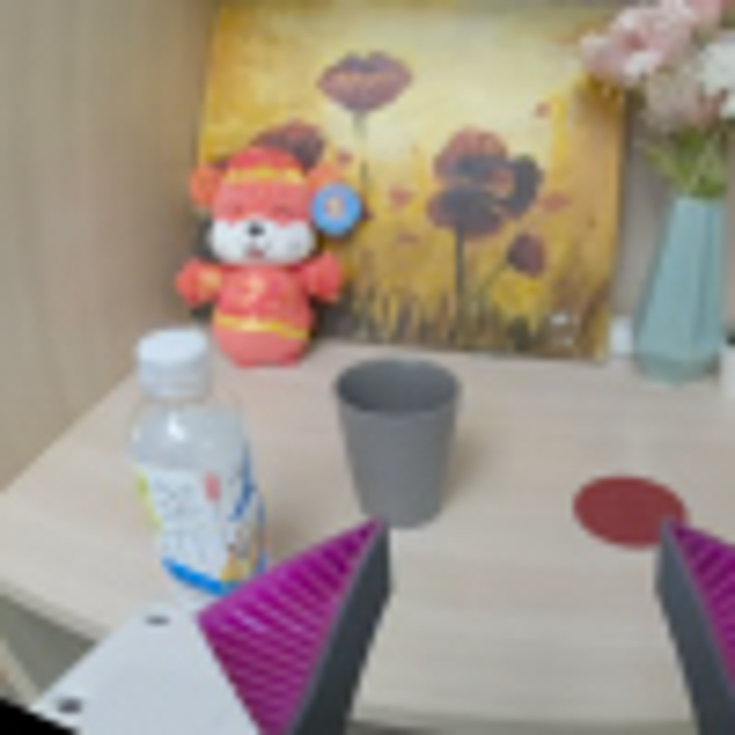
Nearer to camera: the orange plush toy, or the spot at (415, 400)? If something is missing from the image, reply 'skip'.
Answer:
spot at (415, 400)
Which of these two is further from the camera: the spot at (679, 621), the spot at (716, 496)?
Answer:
spot at (716, 496)
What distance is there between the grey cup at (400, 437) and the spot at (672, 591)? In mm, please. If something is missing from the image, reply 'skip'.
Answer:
285
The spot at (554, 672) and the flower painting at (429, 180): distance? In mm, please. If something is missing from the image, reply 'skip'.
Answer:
518
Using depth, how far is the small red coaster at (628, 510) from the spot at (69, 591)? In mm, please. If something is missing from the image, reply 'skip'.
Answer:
416
